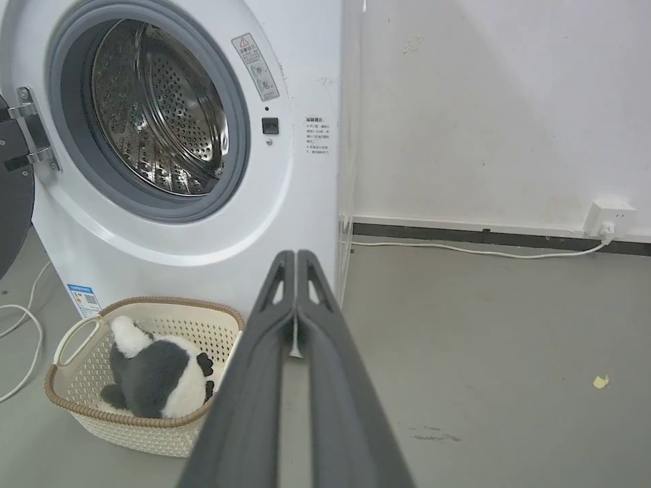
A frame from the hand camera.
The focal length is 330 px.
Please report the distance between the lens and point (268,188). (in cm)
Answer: That's 49.1 cm.
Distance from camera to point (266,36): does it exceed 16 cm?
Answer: Yes
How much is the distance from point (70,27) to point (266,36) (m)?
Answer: Close to 0.289 m.
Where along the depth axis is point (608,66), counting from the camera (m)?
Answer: That's 0.782 m.
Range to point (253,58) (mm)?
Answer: Roughly 400 mm from the viewpoint.
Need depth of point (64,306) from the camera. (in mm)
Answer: I'd say 811 mm.
